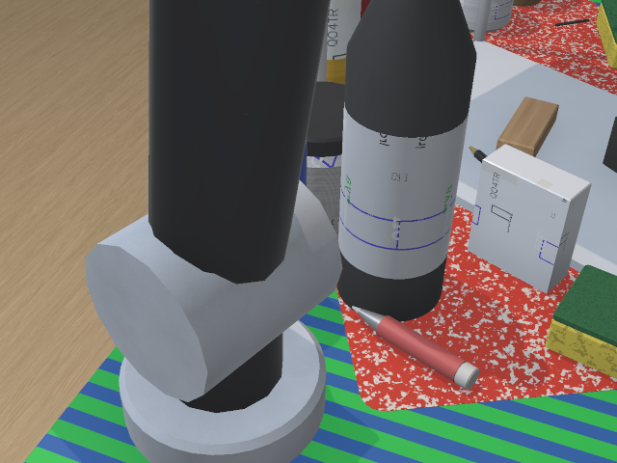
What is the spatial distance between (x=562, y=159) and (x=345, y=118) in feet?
0.946

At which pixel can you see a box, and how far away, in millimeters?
(527, 216), 587 millimeters

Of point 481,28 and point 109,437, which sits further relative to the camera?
point 481,28

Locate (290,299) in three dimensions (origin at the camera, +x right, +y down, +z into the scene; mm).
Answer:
(-9, 35, 441)

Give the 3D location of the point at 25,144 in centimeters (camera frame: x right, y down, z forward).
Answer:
(-79.4, -24.5, 237.9)

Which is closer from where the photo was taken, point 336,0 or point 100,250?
point 100,250

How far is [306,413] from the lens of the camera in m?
0.482

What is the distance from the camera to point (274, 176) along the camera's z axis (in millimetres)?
372

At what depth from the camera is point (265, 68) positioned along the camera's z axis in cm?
32.6

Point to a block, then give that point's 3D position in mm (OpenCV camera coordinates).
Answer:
[529,125], at (192, -92, 736)

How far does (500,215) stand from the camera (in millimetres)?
604

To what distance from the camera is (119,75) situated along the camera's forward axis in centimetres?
269.0

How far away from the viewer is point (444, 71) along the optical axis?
470mm

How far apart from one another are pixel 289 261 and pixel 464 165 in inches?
12.87

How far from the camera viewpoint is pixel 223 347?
412 mm

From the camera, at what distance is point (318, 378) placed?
499mm

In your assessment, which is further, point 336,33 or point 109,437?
point 336,33

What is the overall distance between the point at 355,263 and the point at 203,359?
186mm

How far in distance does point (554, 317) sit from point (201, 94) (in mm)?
313
